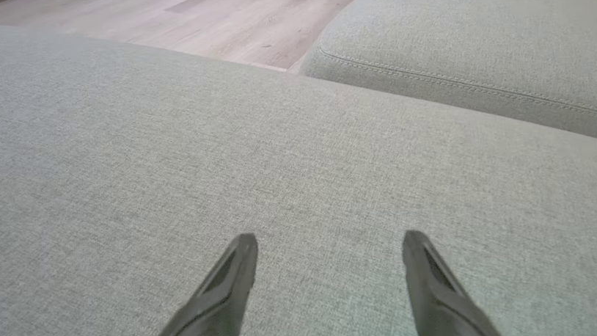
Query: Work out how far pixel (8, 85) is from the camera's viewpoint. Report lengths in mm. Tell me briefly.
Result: The camera sees pixel (8, 85) at a depth of 301 millimeters.
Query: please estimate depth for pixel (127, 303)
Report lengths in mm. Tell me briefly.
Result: The scene depth at pixel (127, 303) is 144 millimeters.
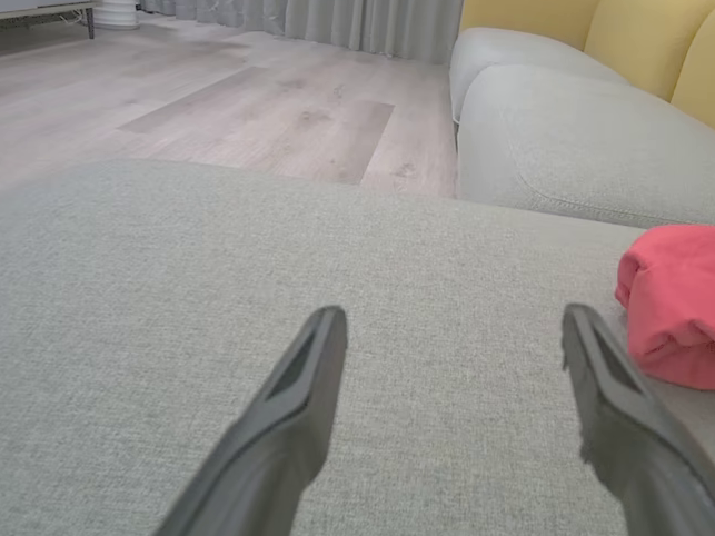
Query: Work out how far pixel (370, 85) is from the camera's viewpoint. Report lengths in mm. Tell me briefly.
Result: The camera sees pixel (370, 85) at a depth of 2697 millimeters.
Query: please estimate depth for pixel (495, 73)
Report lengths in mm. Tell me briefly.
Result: The scene depth at pixel (495, 73) is 1421 millimeters.
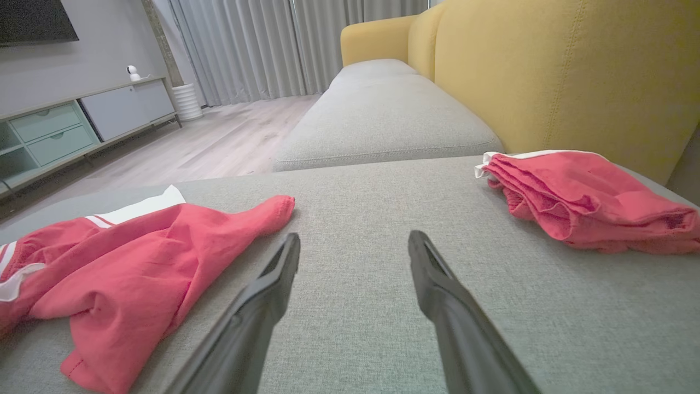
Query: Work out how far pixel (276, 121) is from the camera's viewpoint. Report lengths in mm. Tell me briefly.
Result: The camera sees pixel (276, 121) at a depth of 2483 millimeters.
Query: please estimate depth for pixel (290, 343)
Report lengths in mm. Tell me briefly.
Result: The scene depth at pixel (290, 343) is 189 millimeters.
